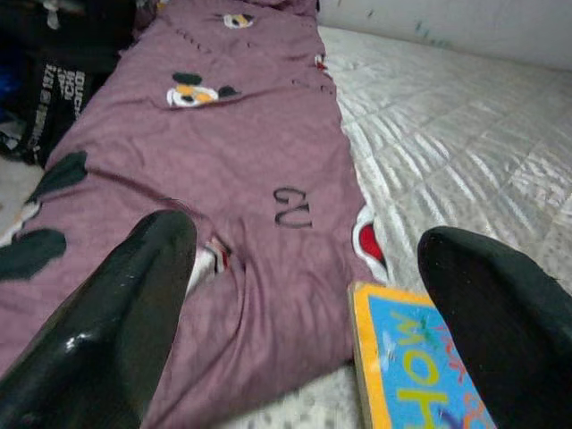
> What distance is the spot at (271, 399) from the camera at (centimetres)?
27.6 centimetres
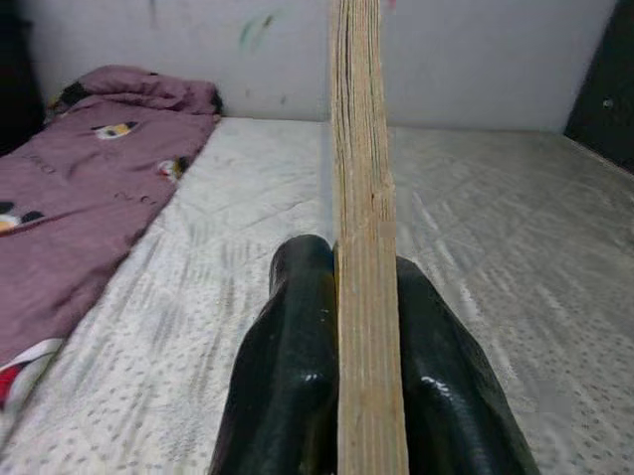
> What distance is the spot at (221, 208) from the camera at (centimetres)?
86.9 centimetres
